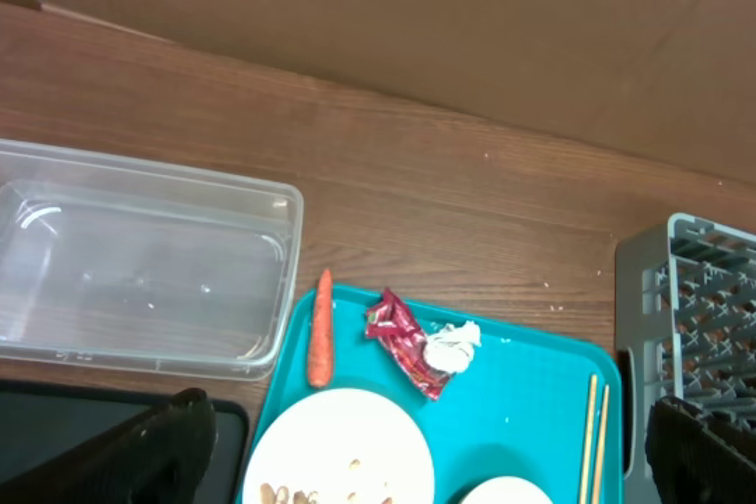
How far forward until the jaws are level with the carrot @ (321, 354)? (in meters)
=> approximately 0.315 meters
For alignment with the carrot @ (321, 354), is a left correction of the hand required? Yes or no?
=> yes
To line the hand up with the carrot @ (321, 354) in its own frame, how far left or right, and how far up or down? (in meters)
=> left by 0.119 meters; down by 0.237 meters
